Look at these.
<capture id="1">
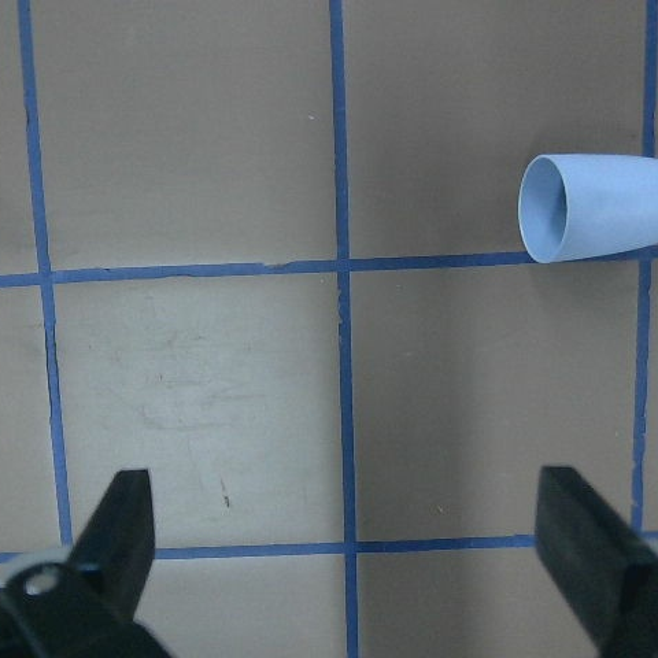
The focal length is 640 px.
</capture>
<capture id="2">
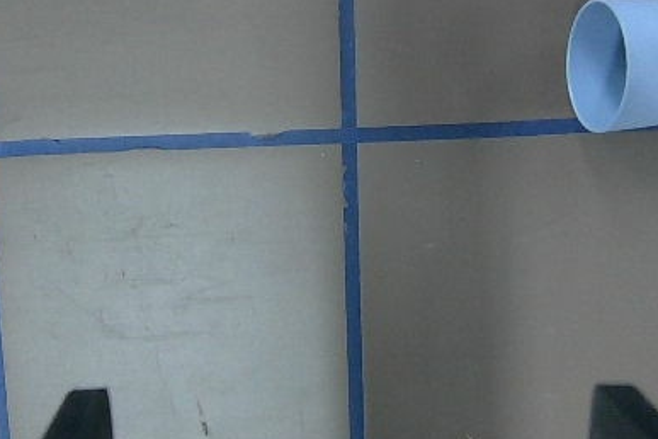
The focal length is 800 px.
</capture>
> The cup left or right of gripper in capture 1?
right
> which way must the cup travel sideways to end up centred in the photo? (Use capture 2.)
left
